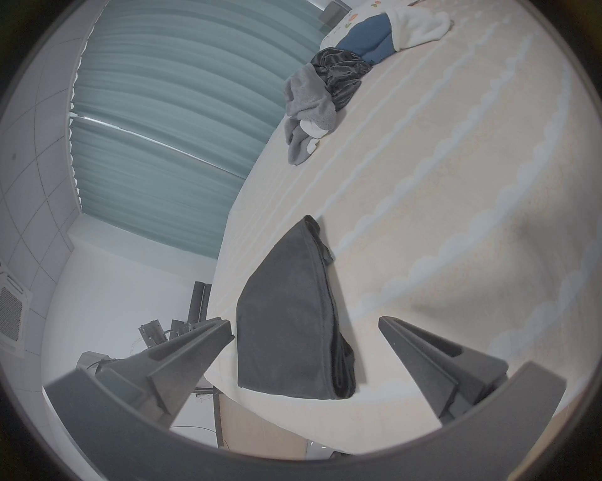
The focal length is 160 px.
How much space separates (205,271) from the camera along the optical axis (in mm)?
2357

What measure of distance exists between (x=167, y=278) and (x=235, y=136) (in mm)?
2280

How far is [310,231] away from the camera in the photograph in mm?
221

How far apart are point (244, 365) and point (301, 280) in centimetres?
22.5

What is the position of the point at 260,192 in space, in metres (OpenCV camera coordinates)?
(-0.162, -0.201, 0.641)

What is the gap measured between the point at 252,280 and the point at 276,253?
100 millimetres

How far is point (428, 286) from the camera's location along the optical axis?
9.9 centimetres

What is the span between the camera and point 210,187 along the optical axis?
5.324 feet

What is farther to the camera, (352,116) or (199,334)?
(352,116)

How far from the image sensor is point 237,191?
172.9 cm

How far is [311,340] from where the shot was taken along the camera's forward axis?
0.531ft

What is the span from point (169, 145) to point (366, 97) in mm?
1806

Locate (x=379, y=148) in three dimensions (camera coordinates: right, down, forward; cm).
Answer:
(10.1, -11.8, 17.9)

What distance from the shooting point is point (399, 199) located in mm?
141

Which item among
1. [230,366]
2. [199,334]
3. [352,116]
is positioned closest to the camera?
[199,334]

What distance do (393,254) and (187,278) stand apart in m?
2.73

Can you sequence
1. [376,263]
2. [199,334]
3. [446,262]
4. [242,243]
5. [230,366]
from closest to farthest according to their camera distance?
[199,334] < [446,262] < [376,263] < [230,366] < [242,243]

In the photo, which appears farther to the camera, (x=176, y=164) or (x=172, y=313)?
(x=172, y=313)

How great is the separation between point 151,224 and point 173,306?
4.243ft

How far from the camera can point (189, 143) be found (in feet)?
3.99

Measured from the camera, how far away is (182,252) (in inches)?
88.96

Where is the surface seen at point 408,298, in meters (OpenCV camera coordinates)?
(0.084, 0.044, 0.108)

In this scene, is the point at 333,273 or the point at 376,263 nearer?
the point at 376,263
